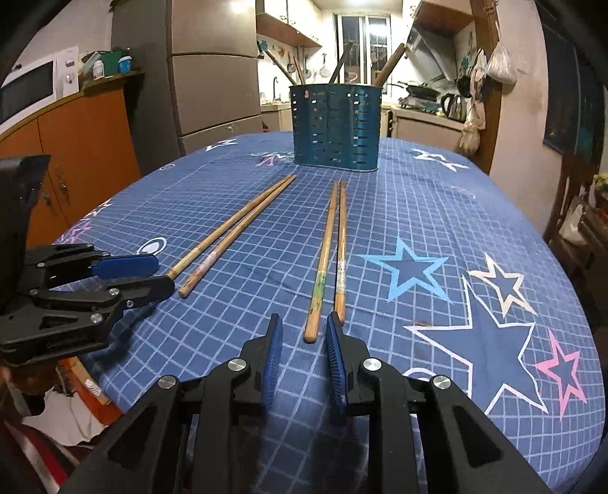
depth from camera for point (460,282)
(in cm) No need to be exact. ~15 centimeters.
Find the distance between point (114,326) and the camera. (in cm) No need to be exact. ~12 centimeters.
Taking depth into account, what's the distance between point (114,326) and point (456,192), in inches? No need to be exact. ~17 inches.
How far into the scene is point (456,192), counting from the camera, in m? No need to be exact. ~0.29 meters.
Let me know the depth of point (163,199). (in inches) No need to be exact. ~12 inches.
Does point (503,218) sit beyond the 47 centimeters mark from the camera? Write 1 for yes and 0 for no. 0
